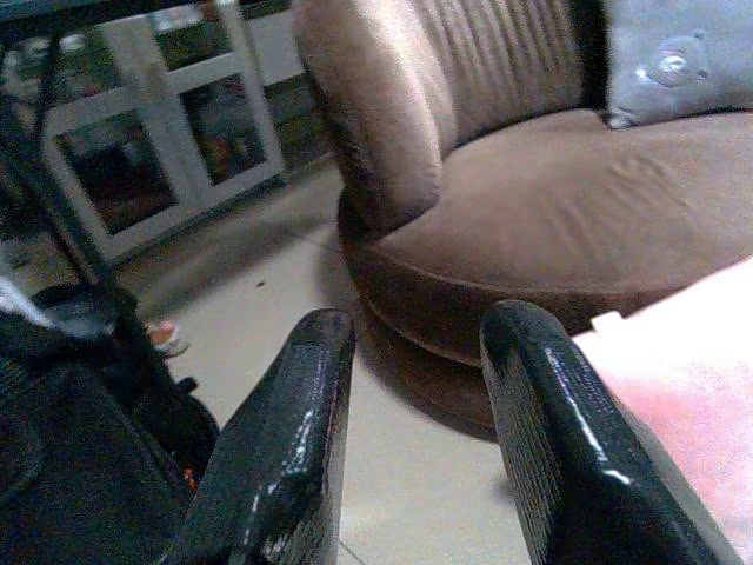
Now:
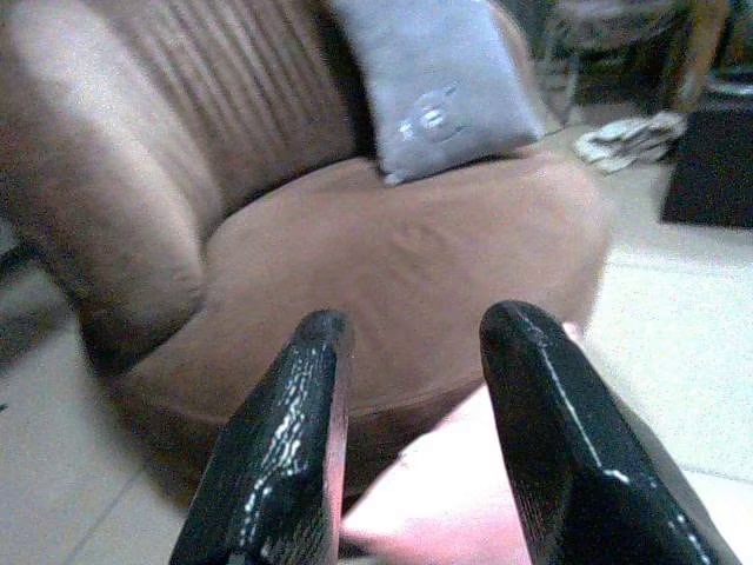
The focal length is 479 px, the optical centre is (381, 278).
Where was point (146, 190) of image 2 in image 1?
[417, 103]
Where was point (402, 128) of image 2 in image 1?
[639, 72]
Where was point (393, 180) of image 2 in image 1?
[619, 123]
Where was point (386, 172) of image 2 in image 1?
[613, 115]
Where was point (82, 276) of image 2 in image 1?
[371, 156]
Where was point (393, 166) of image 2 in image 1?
[621, 110]
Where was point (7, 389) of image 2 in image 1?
[265, 272]
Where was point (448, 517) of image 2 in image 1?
[624, 376]
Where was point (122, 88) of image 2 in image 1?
[405, 29]
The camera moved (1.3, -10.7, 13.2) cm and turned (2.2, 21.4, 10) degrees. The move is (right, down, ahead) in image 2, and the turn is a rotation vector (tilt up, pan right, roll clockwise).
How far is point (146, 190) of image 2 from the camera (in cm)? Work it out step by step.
Match in image 1: (417, 103)
Lens distortion: small
With the camera's turn undone = (417, 103) rotated by (-2.2, -21.4, -10) degrees = (204, 127)
Shift in y = 127 − 190 = -63 px
Pixels from centre = 127 − 278 = -151 px
Depth = (focal length × move down − pixels from centre × move ahead) / shift = (479 × (-10.7) − (-151) × 13.2) / (-63) = (-5125.3 − (-1993.2)) / (-63) = -3132.1 / (-63) = 49.7 cm
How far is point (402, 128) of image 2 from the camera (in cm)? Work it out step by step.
Match in image 1: (639, 72)
Lens distortion: small
With the camera's turn undone = (639, 72) rotated by (-2.2, -21.4, -10) degrees = (406, 91)
Shift in y = 91 − 128 = -37 px
Pixels from centre = 91 − 278 = -187 px
Depth = (focal length × move down − pixels from centre × move ahead) / shift = (479 × (-10.7) − (-187) × 13.2) / (-37) = (-5125.3 − (-2468.4)) / (-37) = -2656.9 / (-37) = 71.8 cm
